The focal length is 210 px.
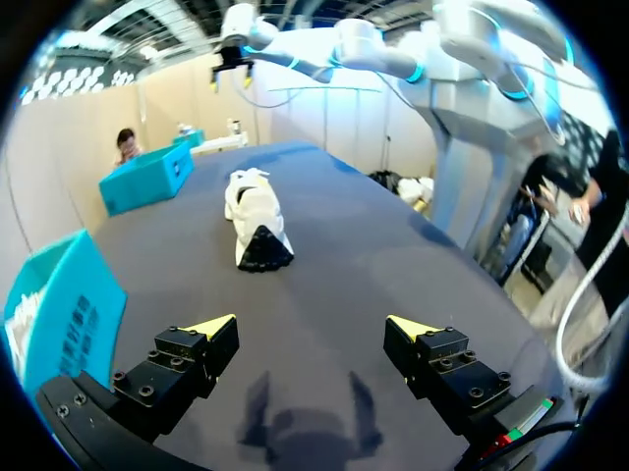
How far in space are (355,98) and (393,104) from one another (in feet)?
1.71

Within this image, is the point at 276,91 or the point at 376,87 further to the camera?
the point at 276,91

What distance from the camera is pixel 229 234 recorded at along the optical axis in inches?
15.34

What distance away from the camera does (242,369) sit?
185mm

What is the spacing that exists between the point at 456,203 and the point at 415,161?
7.800 feet

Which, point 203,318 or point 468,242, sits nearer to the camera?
point 203,318

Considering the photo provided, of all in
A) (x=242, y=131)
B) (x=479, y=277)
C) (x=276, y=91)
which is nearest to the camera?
(x=479, y=277)

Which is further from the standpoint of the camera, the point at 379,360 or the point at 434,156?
the point at 434,156

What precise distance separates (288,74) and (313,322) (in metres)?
2.08

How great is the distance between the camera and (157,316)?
0.22 m

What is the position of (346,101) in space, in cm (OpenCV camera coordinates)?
(39.2, -161.7, 201.0)

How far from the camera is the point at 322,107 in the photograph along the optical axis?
203.9 cm

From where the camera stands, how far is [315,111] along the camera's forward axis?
2062 millimetres

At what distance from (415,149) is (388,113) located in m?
0.66

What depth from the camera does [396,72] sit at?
47.7 centimetres

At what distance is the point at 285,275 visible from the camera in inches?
12.01

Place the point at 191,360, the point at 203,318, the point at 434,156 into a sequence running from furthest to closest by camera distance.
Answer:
the point at 434,156 → the point at 203,318 → the point at 191,360

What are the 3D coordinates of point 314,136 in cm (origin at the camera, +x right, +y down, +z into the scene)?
(2.6, -122.9, 225.6)

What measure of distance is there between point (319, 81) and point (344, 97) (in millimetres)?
1541

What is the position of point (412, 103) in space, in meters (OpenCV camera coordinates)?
(0.378, -0.520, 0.597)

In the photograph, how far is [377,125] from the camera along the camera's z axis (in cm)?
222.3

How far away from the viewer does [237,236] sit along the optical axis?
0.38 meters

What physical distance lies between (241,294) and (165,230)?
0.30 m
